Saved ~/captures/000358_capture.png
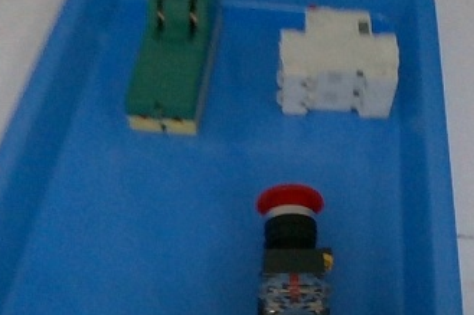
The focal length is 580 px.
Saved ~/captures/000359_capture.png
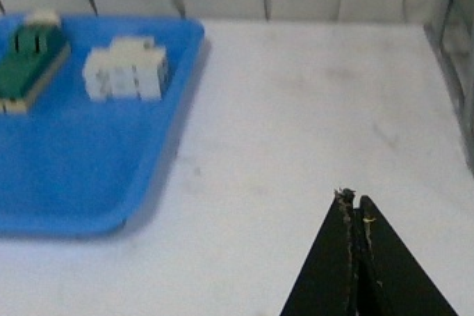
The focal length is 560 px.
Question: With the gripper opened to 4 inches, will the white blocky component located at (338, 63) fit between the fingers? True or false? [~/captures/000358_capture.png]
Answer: True.

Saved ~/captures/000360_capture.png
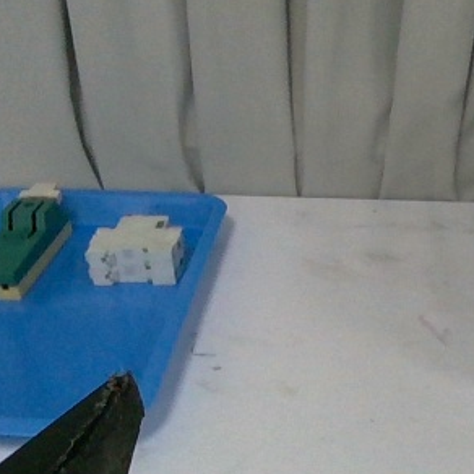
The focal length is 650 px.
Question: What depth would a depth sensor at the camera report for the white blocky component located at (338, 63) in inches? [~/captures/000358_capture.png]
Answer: 14.8

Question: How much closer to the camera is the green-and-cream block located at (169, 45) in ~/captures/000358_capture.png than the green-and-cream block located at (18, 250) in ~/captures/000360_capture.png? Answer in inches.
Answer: 7.7

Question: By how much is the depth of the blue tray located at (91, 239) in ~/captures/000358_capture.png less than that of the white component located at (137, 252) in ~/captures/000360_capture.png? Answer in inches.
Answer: 9.2

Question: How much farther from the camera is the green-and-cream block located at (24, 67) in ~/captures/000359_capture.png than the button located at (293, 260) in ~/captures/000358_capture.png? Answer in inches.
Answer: 11.1

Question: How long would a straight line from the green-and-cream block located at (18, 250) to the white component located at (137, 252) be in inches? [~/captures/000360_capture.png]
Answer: 4.4

